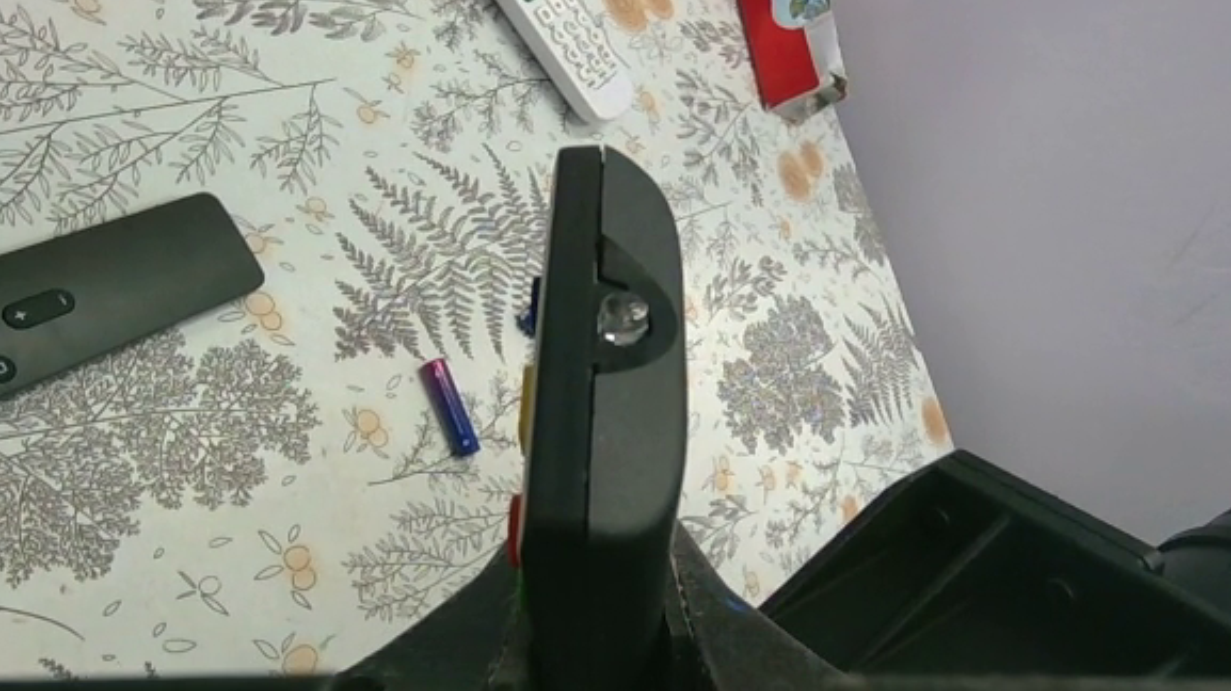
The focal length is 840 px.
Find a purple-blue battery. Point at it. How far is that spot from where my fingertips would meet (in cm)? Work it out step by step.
Where the fingertips would meet: at (607, 531), depth ≈ 14.9 cm
Purple-blue battery: at (449, 408), depth ≈ 35.2 cm
Forward = object depth - fingertip depth = 35.2 - 14.9 = 20.3 cm
Right of the fingertips ≈ -6.8 cm
Down from the fingertips ≈ -2.7 cm
Distance = √(forward² + right² + down²) = √(20.3² + (-6.8)² + (-2.7)²) = 21.6 cm
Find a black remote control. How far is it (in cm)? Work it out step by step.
Pixel: (103, 297)
Edge pixels: (60, 238), (108, 350)
Apparent size = √((108 - 60)² + (350 - 238)²) = 122 px
Actual size ≈ 3.7 cm
Depth = focal length × actual size / apparent size = 840 × 3.7 / 122 = 25.5 cm
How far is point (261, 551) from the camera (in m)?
0.291
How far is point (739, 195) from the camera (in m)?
0.563
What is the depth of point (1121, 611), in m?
0.151
